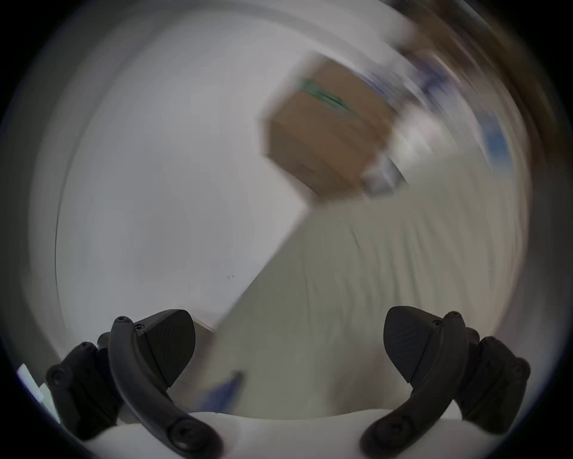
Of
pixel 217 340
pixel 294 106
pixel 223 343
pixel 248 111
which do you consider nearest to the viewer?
pixel 294 106

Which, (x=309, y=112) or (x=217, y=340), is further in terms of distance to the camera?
(x=217, y=340)

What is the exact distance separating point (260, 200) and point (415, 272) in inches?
43.59

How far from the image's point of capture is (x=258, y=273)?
1305mm

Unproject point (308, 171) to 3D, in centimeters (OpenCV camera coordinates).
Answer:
(12.2, -32.2, 90.1)

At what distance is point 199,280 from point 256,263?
1.685 ft

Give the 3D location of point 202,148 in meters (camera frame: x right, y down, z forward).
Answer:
(-0.636, -0.613, 1.090)

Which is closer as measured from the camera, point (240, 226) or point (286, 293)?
point (286, 293)

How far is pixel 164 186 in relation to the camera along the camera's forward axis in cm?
108.6

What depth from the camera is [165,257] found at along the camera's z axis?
1176 millimetres

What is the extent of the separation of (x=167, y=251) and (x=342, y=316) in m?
1.377

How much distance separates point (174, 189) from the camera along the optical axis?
3.630ft

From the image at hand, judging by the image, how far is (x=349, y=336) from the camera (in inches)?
11.99

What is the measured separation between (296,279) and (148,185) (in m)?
1.353

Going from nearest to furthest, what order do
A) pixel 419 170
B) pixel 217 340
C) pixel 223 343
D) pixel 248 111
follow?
pixel 419 170 → pixel 223 343 → pixel 217 340 → pixel 248 111

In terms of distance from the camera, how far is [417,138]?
361mm

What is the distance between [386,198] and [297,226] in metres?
0.727

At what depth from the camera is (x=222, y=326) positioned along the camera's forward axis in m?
1.139

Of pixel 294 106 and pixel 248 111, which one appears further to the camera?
pixel 248 111

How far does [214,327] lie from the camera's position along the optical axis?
133.5cm

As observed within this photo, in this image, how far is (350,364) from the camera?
24.9 cm

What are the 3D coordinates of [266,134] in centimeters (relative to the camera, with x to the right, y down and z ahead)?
(-9.5, -46.3, 73.5)

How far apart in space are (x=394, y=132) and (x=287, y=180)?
812 millimetres
